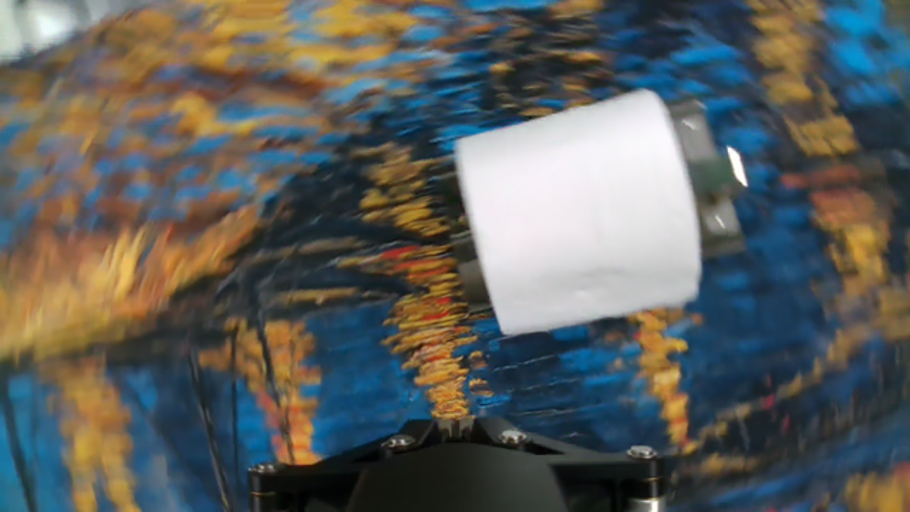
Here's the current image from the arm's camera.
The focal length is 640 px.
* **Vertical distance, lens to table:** 17.1 inches
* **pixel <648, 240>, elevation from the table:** 4.3 inches
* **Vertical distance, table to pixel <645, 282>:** 3.7 inches
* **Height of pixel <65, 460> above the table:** 0.0 inches
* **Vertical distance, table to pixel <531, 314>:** 3.5 inches
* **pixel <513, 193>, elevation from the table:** 4.3 inches
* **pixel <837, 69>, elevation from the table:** 0.0 inches
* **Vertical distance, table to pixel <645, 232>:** 4.4 inches
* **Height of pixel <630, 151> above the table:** 4.5 inches
